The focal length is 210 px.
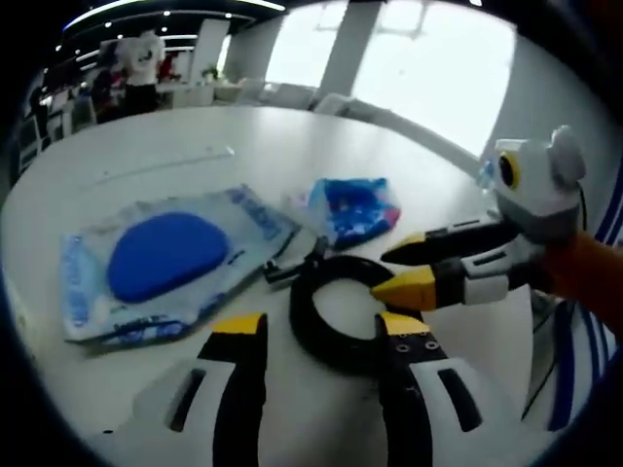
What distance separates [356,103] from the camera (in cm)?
226.0

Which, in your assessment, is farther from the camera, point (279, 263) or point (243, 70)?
point (243, 70)

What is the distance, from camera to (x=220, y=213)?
7.09 inches

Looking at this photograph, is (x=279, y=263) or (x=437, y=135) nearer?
(x=279, y=263)

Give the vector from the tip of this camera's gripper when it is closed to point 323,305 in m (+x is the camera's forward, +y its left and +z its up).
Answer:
(0.024, -0.005, -0.008)

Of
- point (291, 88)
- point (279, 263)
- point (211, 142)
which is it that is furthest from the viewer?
point (291, 88)

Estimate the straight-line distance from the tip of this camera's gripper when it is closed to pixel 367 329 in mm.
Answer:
49

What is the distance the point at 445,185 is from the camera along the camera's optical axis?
1.932 feet

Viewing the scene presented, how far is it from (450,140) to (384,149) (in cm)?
153.3

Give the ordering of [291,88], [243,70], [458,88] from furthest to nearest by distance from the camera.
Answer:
[243,70]
[291,88]
[458,88]

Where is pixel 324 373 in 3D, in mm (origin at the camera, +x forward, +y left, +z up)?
(106, -3, -91)

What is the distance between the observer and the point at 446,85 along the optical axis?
4.723 ft

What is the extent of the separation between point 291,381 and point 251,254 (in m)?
0.10

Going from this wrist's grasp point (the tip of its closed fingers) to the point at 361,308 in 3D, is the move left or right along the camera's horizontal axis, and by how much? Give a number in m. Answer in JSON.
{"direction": "right", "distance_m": 0.036}

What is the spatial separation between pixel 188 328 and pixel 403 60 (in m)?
2.74

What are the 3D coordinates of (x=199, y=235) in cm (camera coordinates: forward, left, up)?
(14.9, 9.9, -0.7)

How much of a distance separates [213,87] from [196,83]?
288mm

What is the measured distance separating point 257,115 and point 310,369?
2.511 feet

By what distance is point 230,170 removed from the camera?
270 millimetres

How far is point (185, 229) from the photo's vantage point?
14.8 cm

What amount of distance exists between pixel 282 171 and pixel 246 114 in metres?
0.50

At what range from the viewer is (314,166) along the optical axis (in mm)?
358

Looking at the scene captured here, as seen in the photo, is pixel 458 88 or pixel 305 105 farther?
pixel 305 105

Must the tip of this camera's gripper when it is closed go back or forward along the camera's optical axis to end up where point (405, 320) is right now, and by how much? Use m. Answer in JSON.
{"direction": "back", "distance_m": 0.029}

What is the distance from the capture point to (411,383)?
51 millimetres

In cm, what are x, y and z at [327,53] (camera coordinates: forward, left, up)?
(232.2, -11.8, 267.5)

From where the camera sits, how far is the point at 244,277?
138mm
